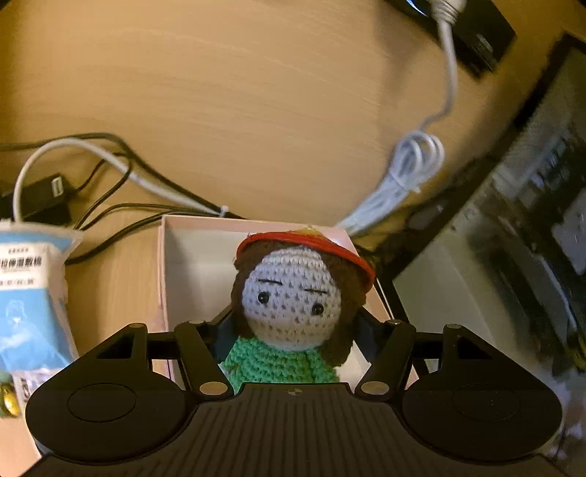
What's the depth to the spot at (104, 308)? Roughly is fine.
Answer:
206 mm.
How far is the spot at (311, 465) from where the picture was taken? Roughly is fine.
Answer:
37 mm.
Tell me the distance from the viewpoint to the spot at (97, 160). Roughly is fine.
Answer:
217 mm.
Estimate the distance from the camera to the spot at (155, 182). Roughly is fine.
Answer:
258 mm.
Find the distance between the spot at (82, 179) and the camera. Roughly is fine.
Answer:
225 mm.
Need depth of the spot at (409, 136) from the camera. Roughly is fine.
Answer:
256 mm.
